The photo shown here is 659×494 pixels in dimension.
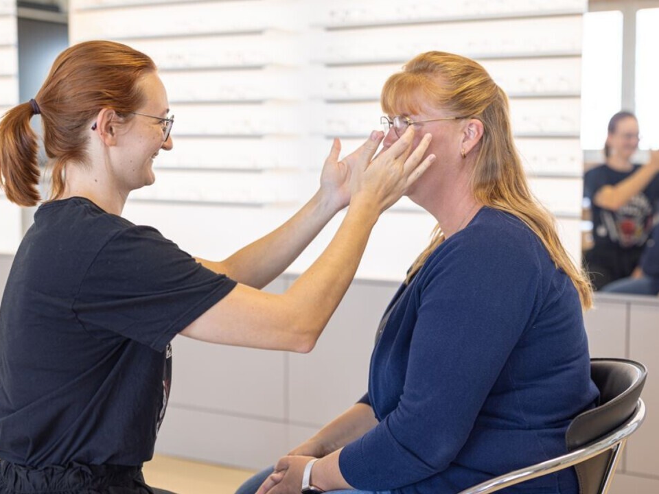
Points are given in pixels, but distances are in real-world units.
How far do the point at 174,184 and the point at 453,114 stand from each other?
2.52 meters

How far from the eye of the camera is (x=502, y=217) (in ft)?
5.81

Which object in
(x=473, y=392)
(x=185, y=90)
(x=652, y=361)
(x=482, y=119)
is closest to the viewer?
(x=473, y=392)

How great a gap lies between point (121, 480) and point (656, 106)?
459 cm

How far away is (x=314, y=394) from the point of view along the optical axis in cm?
392

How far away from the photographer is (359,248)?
1.83m

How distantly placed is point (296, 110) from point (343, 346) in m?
1.05

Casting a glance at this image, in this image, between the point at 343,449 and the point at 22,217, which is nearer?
the point at 343,449

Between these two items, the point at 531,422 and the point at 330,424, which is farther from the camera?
the point at 330,424

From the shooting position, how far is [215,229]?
418 cm

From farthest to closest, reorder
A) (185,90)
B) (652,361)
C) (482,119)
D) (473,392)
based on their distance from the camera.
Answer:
1. (185,90)
2. (652,361)
3. (482,119)
4. (473,392)

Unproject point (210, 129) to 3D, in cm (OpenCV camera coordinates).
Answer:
(-55, -54, 412)

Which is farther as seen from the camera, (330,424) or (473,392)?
(330,424)

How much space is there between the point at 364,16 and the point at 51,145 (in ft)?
7.17

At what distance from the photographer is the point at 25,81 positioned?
4597 millimetres

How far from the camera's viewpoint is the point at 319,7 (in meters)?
3.87

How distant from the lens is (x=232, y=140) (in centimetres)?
411

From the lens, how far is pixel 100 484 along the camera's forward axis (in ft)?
5.71

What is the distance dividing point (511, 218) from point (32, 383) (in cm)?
98

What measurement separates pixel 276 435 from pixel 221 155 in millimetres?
1289

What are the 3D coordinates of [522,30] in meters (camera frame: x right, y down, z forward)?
(0.75, -0.84, 3.54)

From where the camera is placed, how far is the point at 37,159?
1910mm

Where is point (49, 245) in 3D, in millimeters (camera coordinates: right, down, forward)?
(-522, -3, 1673)
